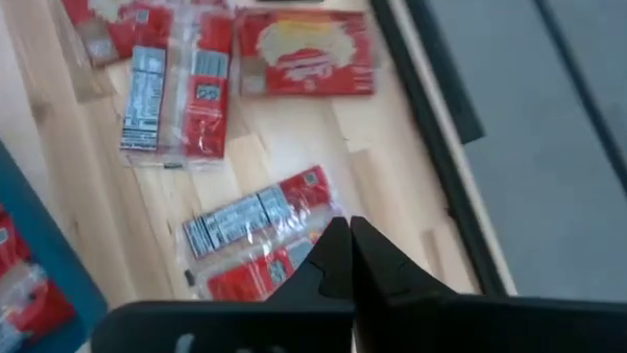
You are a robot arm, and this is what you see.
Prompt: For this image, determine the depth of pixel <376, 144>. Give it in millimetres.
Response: The distance between the lens and pixel <376, 144> is 411 millimetres.

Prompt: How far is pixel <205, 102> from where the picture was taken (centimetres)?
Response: The estimated depth of pixel <205, 102> from the camera is 36.3 centimetres.

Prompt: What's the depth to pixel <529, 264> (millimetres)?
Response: From the lens, pixel <529, 264> is about 1265 millimetres away.

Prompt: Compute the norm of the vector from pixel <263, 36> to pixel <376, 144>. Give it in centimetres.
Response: Pixel <263, 36> and pixel <376, 144> are 18.3 centimetres apart.

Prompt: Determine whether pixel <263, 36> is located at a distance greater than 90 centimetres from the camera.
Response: no

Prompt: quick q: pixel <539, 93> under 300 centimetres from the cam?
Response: yes

